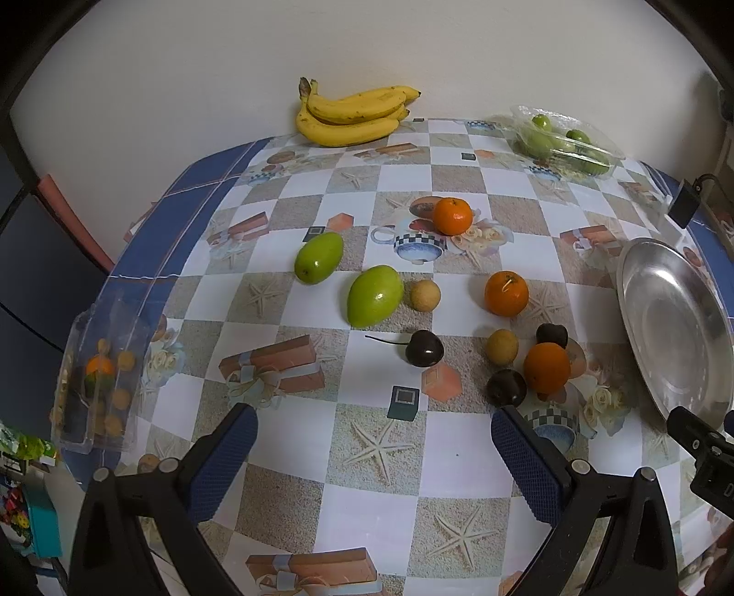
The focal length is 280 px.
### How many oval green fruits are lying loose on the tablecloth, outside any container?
There are two loose green fruits.

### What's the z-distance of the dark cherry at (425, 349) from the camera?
7.7 inches.

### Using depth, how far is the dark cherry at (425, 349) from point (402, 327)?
1.4 inches.

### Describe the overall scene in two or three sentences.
Various fruits are spread out on a table covered with a checkered, beach-themed cloth printed with starfish and gift boxes. Clear plastic containers with more fruit sit near the left and far right edges, and a shiny metal dish rests on the right. Dark gripper fingers reach in from the bottom of the view.

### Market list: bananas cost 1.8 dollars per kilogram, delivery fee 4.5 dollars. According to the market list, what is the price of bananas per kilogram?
1.8 dollars per kilogram

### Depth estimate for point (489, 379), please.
7.2 inches.

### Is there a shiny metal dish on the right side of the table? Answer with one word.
Yes

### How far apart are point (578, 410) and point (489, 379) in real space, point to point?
3.3 inches.

